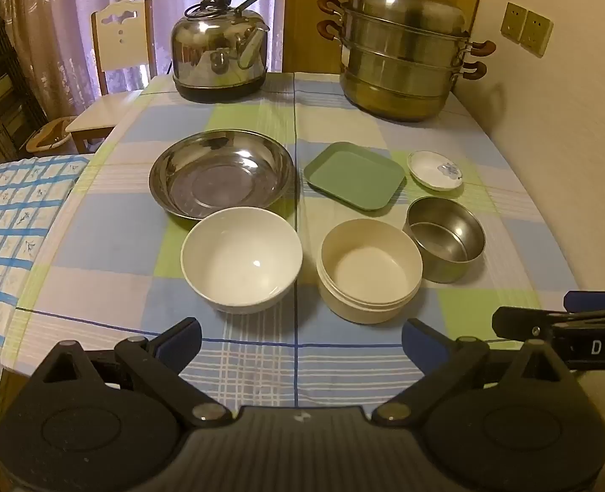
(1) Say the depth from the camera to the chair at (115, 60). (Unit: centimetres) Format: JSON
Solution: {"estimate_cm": 127.9}
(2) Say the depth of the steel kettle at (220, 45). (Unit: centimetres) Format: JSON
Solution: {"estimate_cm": 54.0}
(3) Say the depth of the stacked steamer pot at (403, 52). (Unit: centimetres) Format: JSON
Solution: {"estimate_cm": 49.7}
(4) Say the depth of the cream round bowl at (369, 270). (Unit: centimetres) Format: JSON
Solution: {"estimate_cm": 38.3}
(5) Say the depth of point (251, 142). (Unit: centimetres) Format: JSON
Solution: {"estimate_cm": 49.5}
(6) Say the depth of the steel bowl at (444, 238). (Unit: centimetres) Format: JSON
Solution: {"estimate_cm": 42.0}
